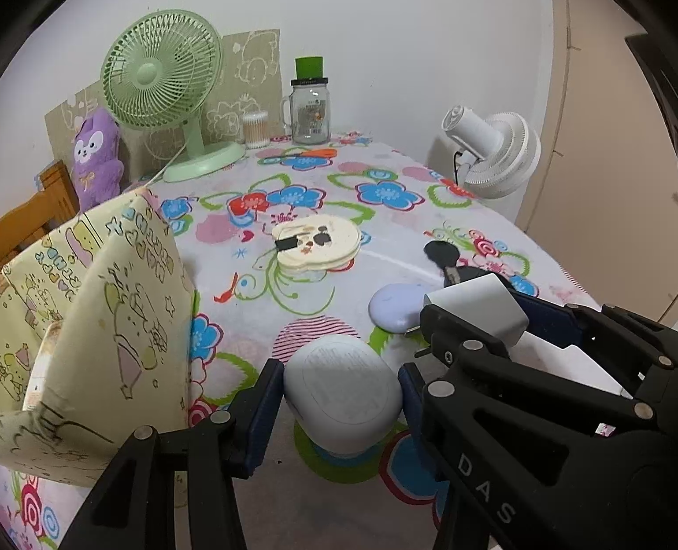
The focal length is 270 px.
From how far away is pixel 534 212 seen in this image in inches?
38.57

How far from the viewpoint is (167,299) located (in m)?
0.133

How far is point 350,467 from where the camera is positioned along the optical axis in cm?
10.6

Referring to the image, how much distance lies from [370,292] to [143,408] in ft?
0.520

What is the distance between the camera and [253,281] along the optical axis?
0.202 meters

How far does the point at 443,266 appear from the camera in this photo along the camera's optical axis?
0.693 ft

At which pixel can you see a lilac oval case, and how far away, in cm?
[396,306], 17.1 cm

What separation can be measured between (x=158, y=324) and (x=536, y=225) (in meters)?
1.350

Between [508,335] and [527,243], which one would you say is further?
[527,243]

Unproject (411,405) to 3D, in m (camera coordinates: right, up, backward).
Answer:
(0.026, -0.046, -0.086)

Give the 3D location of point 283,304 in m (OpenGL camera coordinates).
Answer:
(-0.039, -0.021, -0.185)

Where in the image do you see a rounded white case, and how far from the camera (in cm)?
(343, 394), 9.6 cm

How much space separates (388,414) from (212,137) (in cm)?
64.1

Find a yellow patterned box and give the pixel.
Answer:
(85, 323)

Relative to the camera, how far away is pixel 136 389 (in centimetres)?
7.6

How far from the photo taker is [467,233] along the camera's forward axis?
25.4cm

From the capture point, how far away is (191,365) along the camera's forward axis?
0.147 metres

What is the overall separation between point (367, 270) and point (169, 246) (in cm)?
14.7

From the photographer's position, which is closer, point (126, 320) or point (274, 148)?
point (126, 320)
